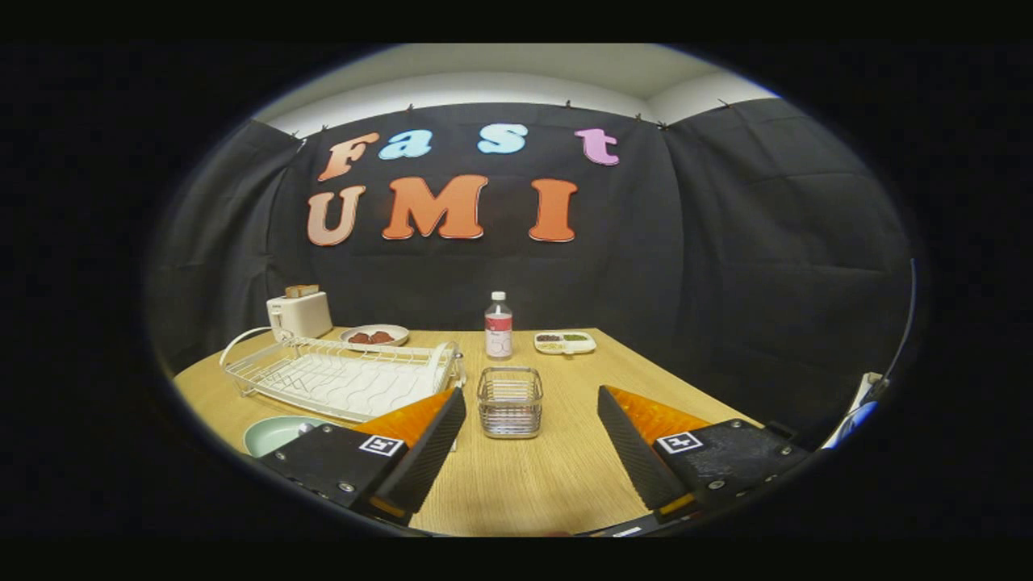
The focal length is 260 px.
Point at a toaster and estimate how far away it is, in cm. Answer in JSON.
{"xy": [299, 313], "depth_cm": 53.7}
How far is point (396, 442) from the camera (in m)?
0.072
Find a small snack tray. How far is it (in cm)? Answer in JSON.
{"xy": [565, 342], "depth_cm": 67.7}
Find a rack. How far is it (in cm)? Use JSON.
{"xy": [339, 375], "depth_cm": 41.2}
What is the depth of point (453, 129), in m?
0.747
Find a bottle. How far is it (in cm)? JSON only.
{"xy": [498, 326], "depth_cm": 57.0}
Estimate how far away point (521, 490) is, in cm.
20.4
